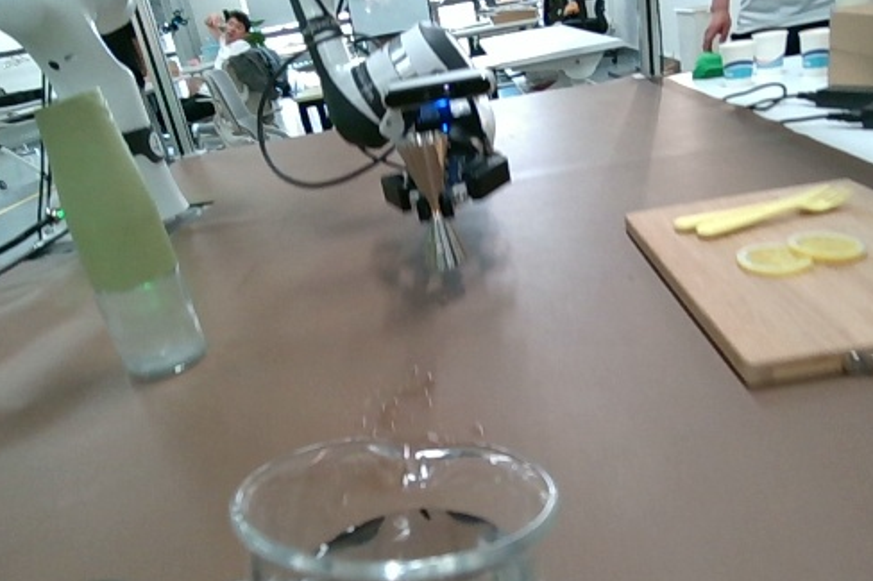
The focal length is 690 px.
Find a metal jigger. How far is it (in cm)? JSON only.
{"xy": [423, 151], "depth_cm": 61.2}
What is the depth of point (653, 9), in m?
1.60
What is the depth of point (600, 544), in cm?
34.1
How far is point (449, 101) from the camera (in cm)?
64.0
